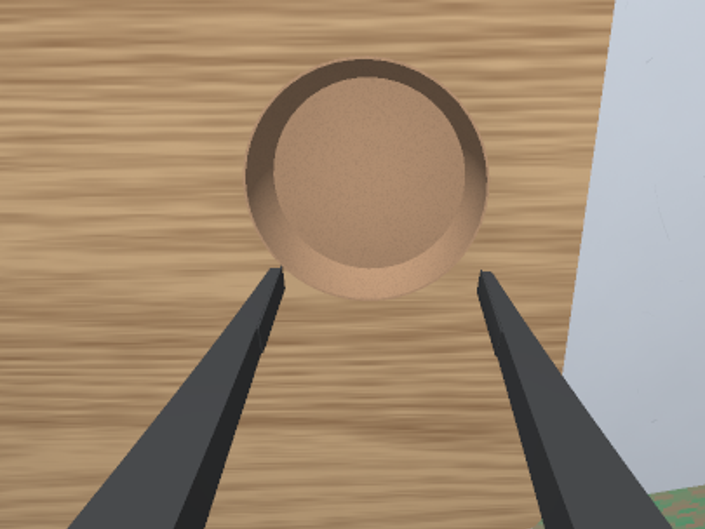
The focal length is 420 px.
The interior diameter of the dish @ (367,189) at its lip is 0.11 metres.
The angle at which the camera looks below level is 68°.
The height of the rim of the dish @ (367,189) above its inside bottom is 0.03 metres.
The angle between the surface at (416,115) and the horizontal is 0°.
